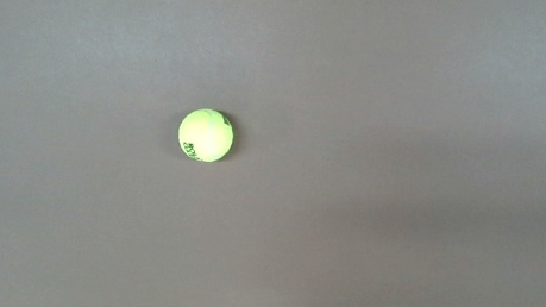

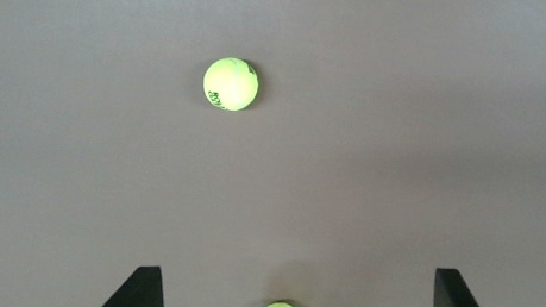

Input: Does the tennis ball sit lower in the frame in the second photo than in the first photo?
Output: No
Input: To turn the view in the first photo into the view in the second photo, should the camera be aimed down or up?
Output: Down
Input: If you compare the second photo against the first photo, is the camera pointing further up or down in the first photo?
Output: Up
